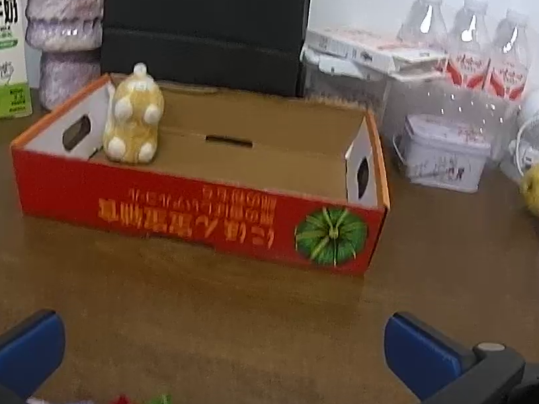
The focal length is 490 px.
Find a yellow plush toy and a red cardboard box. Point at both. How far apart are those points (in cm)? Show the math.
Yellow plush toy: at (131, 132), depth ≈ 50.9 cm
Red cardboard box: at (270, 156), depth ≈ 58.7 cm
Difference across the image ≈ 15.5 cm
Depth difference = 58.7 - 50.9 = 7.8 cm
Straight-line distance = √(difference across the image² + depth difference²) = √(15.5² + 7.8²) = 17.4 cm
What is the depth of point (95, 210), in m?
0.424
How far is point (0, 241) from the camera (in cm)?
40.8
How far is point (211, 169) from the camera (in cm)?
54.9
